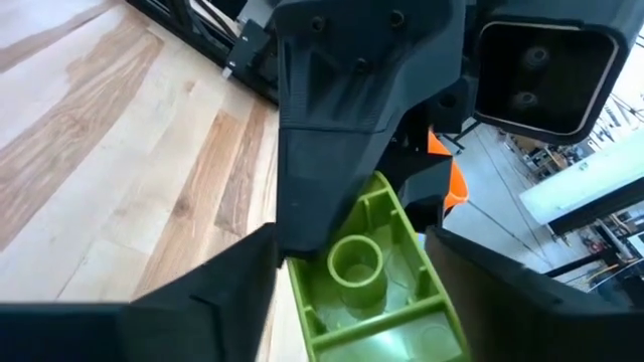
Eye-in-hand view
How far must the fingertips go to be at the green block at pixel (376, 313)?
Close to 30 mm.

